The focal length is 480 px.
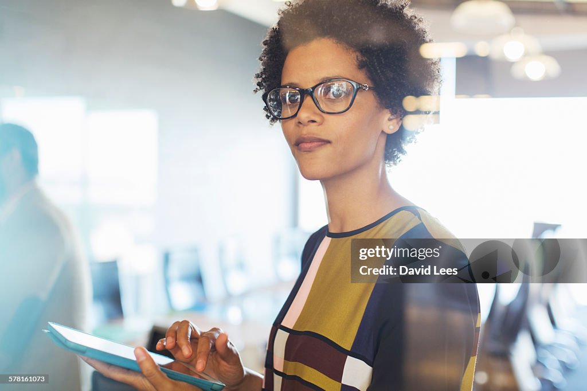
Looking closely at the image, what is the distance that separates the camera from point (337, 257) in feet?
3.10

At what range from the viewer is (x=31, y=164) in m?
1.13

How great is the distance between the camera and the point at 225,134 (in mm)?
1207

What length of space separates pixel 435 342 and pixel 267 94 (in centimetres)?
57

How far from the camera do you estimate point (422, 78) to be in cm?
91

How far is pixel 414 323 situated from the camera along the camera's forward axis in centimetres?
82

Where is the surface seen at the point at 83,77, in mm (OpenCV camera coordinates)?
(-526, -296, 1217)

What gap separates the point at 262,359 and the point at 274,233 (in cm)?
58

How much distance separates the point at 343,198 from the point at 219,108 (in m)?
0.48

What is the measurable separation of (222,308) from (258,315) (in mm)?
217

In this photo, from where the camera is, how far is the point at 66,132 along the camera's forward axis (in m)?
1.17

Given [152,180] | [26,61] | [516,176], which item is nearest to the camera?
[516,176]

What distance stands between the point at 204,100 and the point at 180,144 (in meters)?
0.18

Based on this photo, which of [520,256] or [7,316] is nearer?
[520,256]

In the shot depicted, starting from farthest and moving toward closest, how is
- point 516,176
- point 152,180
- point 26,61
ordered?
1. point 152,180
2. point 26,61
3. point 516,176

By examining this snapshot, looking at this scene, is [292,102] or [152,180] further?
[152,180]

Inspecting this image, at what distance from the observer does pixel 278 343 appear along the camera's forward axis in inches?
37.2

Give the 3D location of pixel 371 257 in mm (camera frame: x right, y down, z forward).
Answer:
(146, 115, 902)

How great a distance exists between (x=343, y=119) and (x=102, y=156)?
676 millimetres

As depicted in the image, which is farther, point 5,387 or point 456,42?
point 5,387

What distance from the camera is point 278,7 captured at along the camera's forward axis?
39.5 inches

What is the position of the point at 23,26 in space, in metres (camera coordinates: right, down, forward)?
(-0.65, -0.40, 1.16)

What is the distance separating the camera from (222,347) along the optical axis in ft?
3.08
